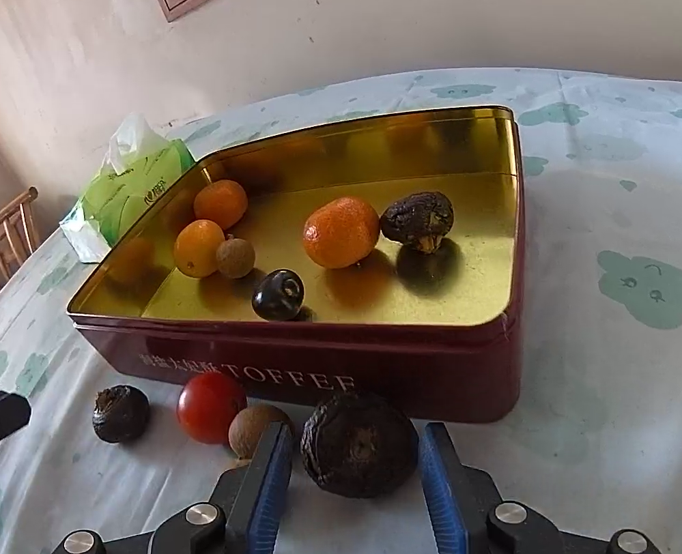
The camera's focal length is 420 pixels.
Q: Depth ordering question: pixel (55, 398) in front of pixel (527, 473) relative to the camera?
[A] Yes
[B] No
A: B
Q: Estimate how far from the lens pixel (39, 194) is.
[A] 1.98 m
[B] 2.90 m
A: A
Q: Give me the range from the camera to pixel (150, 392).
[A] 0.20 m
[B] 0.44 m
A: A
Q: Is it pixel (196, 539) or pixel (144, 333) that's farther from the camera?
[A] pixel (144, 333)
[B] pixel (196, 539)
A: A
Q: the depth at pixel (646, 301)?
[A] 0.29 m
[B] 0.08 m
[C] 0.15 m
A: C
